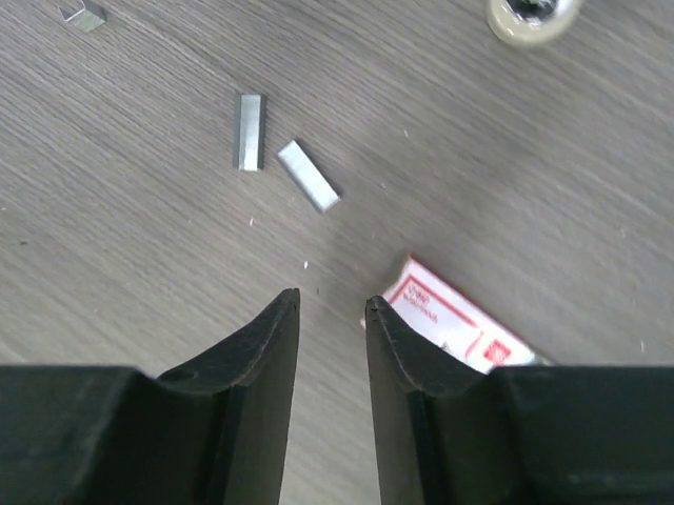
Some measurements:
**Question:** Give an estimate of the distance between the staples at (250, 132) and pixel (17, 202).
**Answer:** 138 mm

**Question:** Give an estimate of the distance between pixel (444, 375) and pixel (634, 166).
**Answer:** 162 mm

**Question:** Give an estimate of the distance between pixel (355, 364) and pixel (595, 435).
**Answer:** 180 mm

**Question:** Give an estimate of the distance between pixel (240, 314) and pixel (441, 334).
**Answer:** 100 mm

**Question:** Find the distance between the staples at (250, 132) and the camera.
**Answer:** 197 mm

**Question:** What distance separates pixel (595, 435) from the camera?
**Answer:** 31 mm

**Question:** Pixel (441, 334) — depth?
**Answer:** 186 mm

